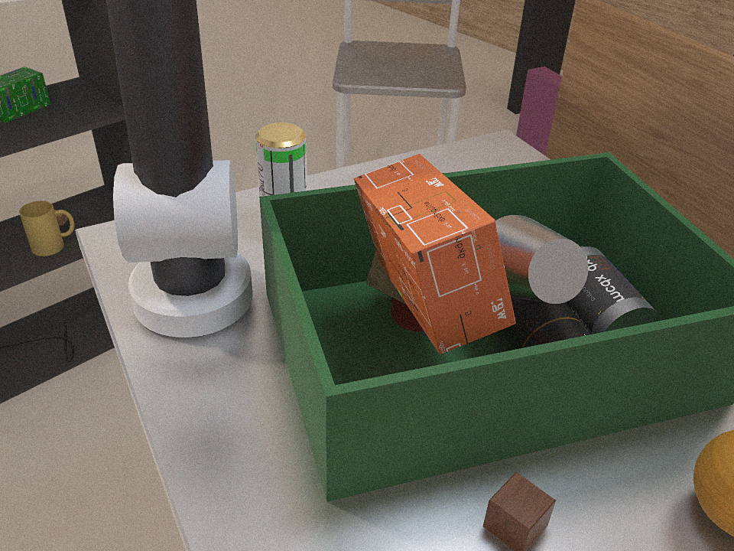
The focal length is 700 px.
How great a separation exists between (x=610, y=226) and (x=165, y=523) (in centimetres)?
119.6

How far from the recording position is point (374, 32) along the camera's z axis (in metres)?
4.00

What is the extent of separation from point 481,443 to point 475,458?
19 millimetres

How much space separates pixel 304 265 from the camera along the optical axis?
718 millimetres

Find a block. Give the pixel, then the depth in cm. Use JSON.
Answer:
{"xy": [518, 513], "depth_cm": 50.1}

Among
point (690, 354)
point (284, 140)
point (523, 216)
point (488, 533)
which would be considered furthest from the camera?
point (284, 140)

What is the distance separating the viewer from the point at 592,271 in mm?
682

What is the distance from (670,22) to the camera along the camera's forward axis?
3136mm

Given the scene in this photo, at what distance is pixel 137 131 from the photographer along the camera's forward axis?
0.59 meters

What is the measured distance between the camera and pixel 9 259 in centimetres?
170.4

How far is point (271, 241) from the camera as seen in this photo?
2.064ft

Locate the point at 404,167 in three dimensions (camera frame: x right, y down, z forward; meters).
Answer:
(0.032, -0.093, 0.600)

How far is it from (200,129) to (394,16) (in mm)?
3914

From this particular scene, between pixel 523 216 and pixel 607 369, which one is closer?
pixel 607 369

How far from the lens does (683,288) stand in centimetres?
66.3

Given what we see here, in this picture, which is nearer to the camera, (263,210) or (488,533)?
(488,533)

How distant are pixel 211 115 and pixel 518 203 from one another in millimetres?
2570

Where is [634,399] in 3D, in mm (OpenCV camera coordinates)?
(223, 103, 583)
